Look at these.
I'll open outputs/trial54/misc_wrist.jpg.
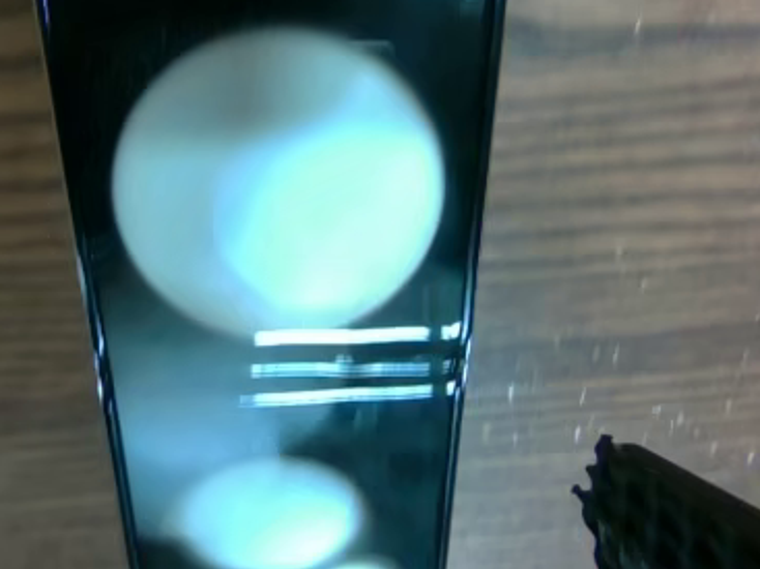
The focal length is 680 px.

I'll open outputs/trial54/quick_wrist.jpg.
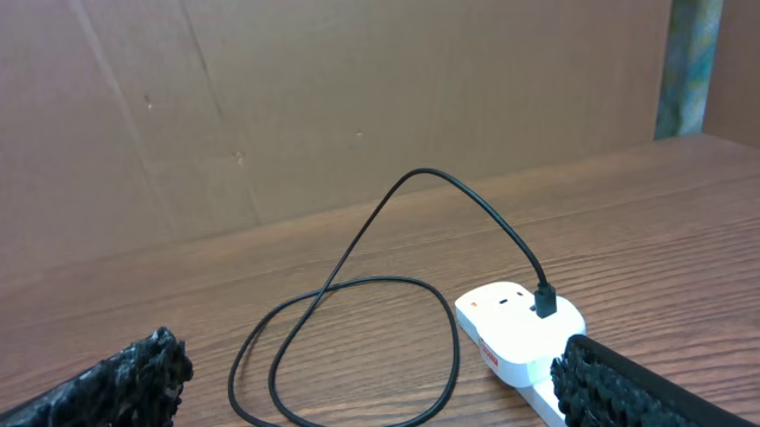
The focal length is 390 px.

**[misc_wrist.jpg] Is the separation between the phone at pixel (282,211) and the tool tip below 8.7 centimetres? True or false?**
True.

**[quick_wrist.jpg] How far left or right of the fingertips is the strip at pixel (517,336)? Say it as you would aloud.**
Right: nine centimetres.

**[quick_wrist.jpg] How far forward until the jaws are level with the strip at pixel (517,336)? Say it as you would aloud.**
Thirteen centimetres.

